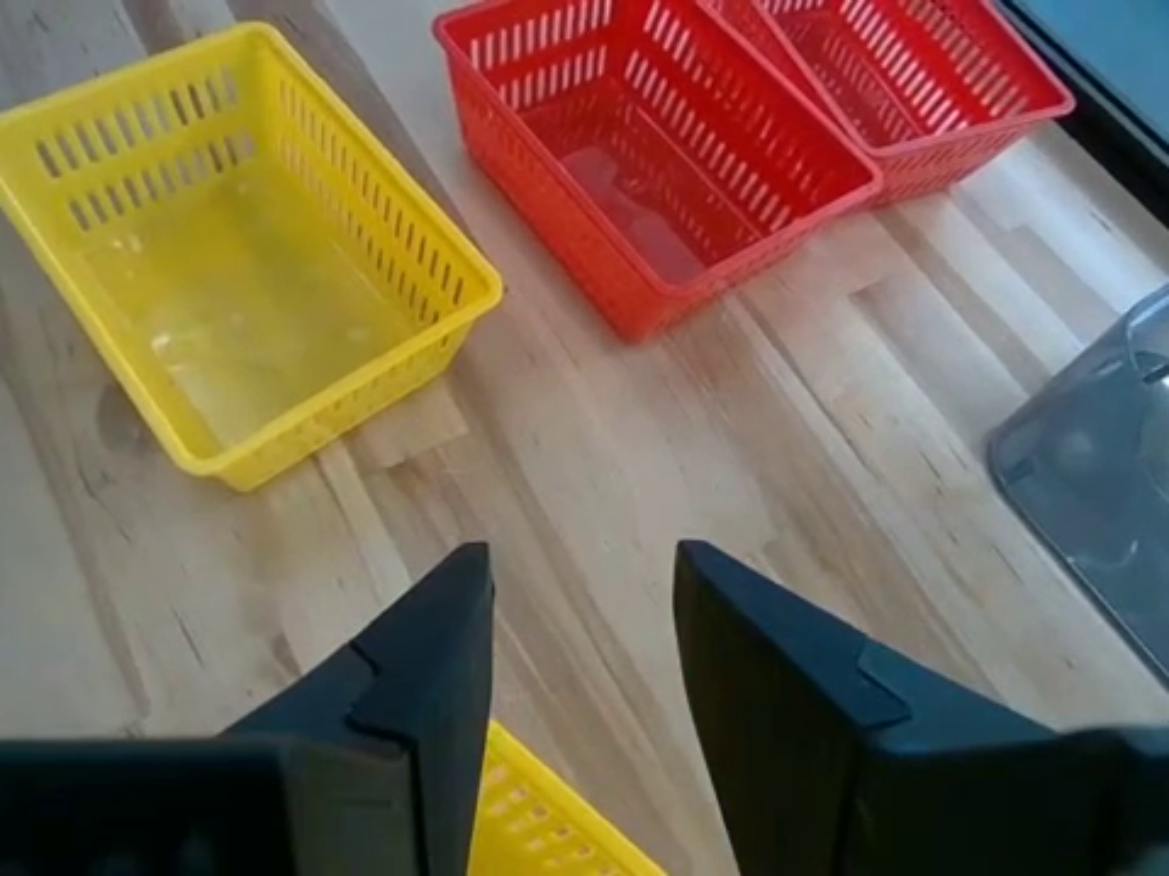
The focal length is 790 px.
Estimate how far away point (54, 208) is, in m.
0.285
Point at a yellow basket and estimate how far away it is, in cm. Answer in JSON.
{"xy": [276, 288], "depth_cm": 30.9}
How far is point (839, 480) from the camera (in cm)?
30.4
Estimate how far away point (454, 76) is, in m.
0.314
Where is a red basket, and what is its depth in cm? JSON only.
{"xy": [666, 159], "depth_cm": 36.4}
